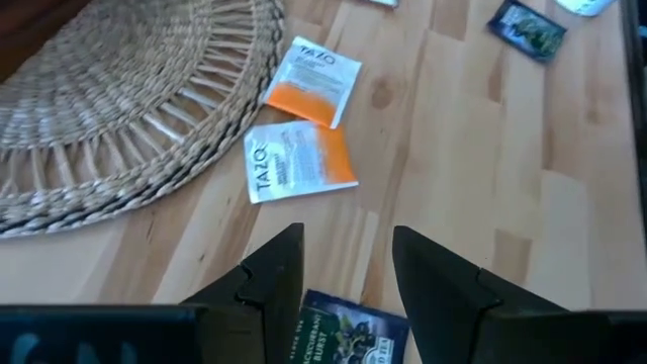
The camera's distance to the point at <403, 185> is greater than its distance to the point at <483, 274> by 189 millimetres.
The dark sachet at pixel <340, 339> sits 213 millimetres from the camera.
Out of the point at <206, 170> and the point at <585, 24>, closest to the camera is the point at <206, 170>.
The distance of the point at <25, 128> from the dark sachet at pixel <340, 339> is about 264 millimetres.
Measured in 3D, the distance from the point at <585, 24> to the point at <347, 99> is 304 millimetres.
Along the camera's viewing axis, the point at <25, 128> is 231 millimetres out.
